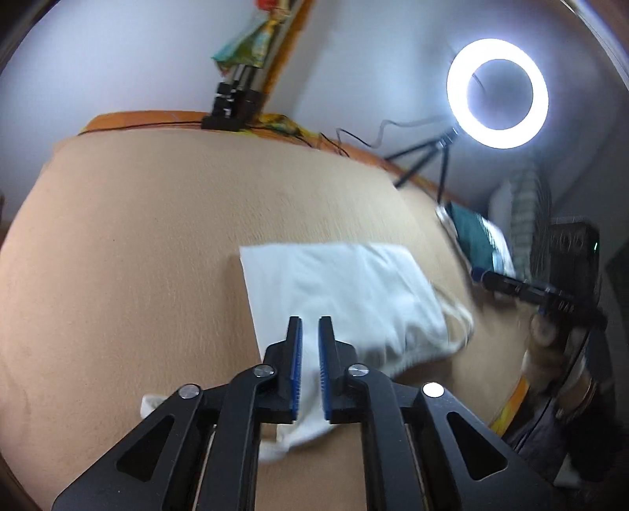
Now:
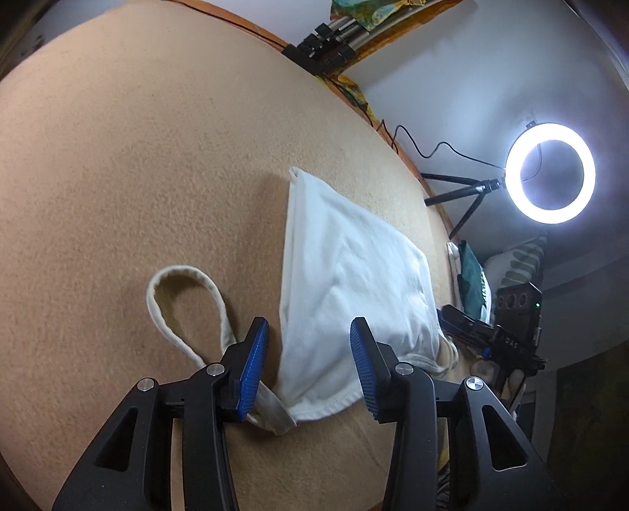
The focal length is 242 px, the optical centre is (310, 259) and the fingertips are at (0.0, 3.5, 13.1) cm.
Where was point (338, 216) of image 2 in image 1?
[288, 268]
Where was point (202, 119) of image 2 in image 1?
[155, 240]
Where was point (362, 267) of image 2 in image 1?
[325, 302]
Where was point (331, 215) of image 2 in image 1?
[278, 274]
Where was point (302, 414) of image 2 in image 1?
[297, 438]
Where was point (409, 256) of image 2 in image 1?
[380, 261]
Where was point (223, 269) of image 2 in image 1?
[213, 349]
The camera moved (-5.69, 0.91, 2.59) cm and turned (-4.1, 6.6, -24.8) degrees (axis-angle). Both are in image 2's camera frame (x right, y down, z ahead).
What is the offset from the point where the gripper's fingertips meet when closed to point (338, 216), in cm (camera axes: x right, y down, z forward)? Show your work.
Match in image 1: (288, 268)
Lens distortion: small
With the camera's turn undone = (288, 268) rotated by (4.1, -6.6, 24.8) degrees = (262, 235)
Disparity in x = 262 − 338 = -76 px
Pixels from centre = 262 − 310 = -48 px
Depth = (focal length × move right − pixels from centre × move ahead) ÷ disparity = (242 × (-5.69) − (-48) × 2.59) ÷ (-76) = (-1376.98 − (-124.32)) ÷ (-76) = -1252.66 ÷ (-76) = 16.5 cm
Right of the camera = (x − centre x) × depth ÷ focal length = (338 − 310) × 16.5 ÷ 242 = 1.9 cm
Down from the camera = (y − centre y) × depth ÷ focal length = (216 − 259) × 16.5 ÷ 242 = -2.9 cm
From the fingertips = (right, down, depth) − fingertips = (1.9, -2.9, 16.5) − (0.0, 3.5, 13.1) = (1.9, -6.4, 3.4) cm
Between the fingers? no
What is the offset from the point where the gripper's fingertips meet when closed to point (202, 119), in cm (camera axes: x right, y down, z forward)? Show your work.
Match in image 1: (155, 240)
Lens distortion: too large to triangulate
Estimated depth ≈ 13.2 cm
Right of the camera ≈ -7.3 cm
Down from the camera ≈ -9.5 cm
From the fingertips = (right, down, depth) − fingertips = (-7.3, -9.5, 13.2) − (0.0, 3.5, 13.1) = (-7.3, -13.0, 0.1) cm
Between the fingers? no
